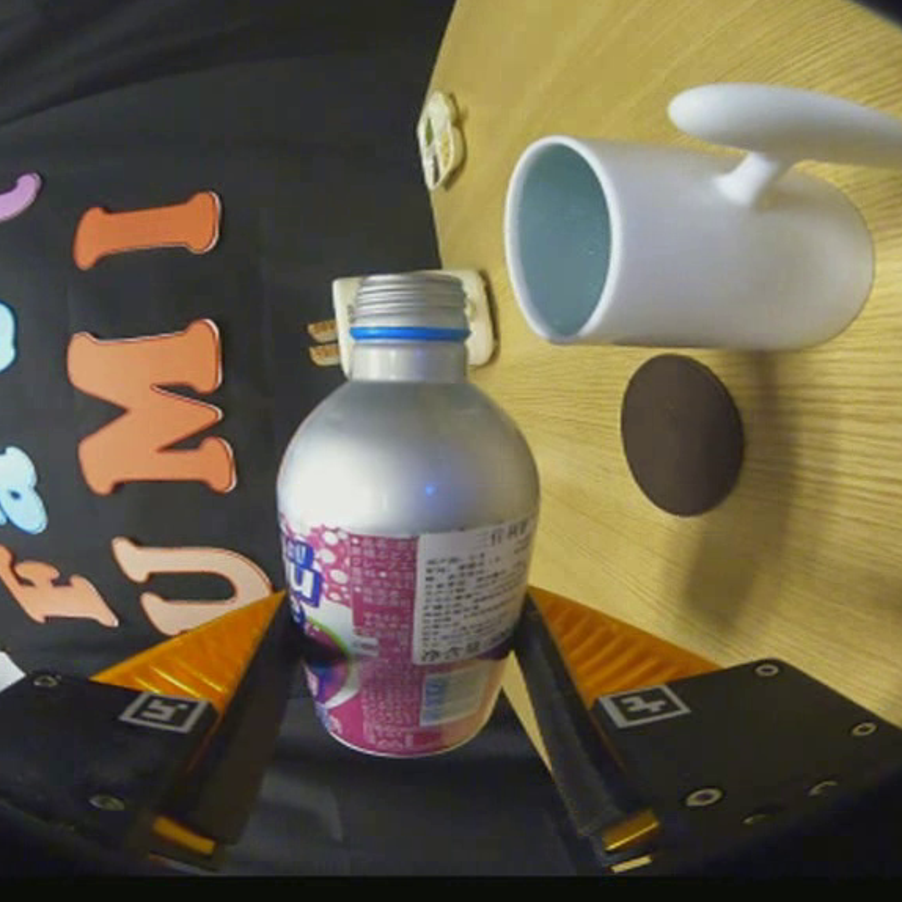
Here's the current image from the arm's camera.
Query: If this photo is mirrored horizontally, which side of the white cup at <679, 249> will the bottle at <407, 472> be on, left or right?
Result: Right
Query: If I want a cropped picture showing the white cup at <679, 249> without the bottle at <407, 472>, should I cut from the right or left side?
Result: Left
Query: Which image half, right or left, should the arm drop a lid in so it is on the other side from the part of the dark round coaster at <679, 414>?
Result: Left
Query: If this photo were rotated 360 degrees, which side would the dark round coaster at <679, 414> be on, right or left?
Result: Right
